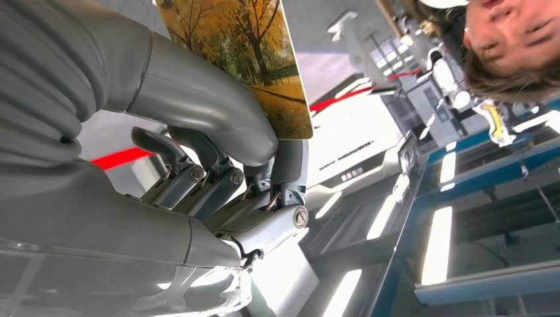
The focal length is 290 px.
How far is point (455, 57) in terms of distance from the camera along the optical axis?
169.2cm

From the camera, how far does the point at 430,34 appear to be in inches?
71.88

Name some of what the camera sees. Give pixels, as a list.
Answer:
- card (263, 65)

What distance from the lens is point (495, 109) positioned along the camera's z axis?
1.647 meters

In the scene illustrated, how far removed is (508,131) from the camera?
1646mm

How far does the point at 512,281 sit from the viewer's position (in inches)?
73.22

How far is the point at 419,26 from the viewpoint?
183.0 cm

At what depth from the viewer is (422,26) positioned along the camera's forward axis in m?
1.837
